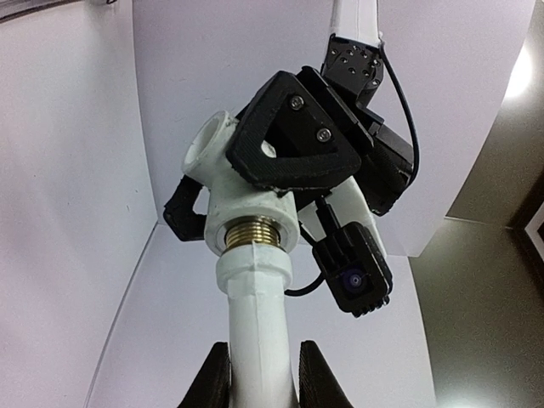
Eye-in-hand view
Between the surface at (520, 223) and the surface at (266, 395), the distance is 194 centimeters.
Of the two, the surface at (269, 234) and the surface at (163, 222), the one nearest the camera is the surface at (269, 234).
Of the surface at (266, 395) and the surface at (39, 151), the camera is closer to the surface at (266, 395).
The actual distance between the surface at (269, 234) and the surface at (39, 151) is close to 45 centimeters.
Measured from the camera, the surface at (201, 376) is 7 centimeters away.
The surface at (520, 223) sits 128 centimeters from the camera.
